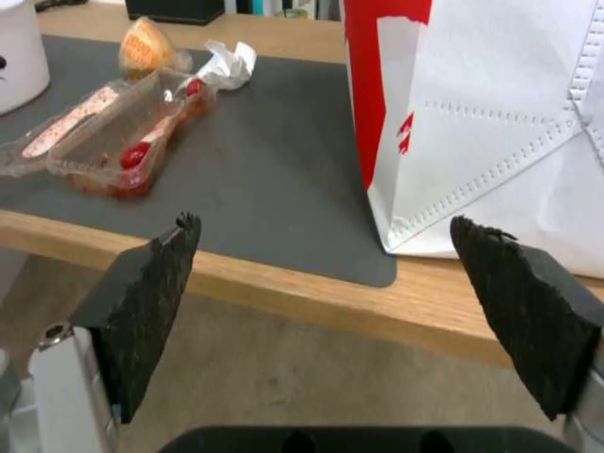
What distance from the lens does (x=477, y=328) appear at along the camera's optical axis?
220 mm

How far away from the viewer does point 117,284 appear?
0.263 ft

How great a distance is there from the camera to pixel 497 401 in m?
0.966

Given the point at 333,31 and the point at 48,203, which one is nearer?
the point at 48,203

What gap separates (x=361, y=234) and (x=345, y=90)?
0.254 meters

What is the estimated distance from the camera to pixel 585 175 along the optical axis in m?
0.210

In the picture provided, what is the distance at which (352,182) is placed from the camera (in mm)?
316

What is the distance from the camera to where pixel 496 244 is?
9.9cm

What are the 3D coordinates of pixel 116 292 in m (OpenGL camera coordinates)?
(-0.048, -0.012, -0.078)

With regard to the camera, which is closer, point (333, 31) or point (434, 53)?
point (434, 53)

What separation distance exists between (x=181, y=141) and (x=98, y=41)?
0.411m

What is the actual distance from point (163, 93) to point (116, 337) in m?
0.418

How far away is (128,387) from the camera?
7.5 centimetres

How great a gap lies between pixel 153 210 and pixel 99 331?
0.235m

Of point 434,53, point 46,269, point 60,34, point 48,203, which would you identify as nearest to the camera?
point 434,53

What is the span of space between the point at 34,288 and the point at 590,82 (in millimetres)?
1581

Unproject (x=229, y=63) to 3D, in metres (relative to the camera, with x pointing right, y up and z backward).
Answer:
(-0.099, 0.169, -0.417)

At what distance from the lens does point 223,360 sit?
40.38 inches

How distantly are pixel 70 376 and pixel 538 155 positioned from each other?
264mm

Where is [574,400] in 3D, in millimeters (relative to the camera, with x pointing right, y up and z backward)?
(67, -32, -75)

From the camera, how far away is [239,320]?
1129 mm

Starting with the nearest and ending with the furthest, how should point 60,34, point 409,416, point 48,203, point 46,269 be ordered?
point 48,203, point 60,34, point 409,416, point 46,269

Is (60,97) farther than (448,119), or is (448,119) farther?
(60,97)
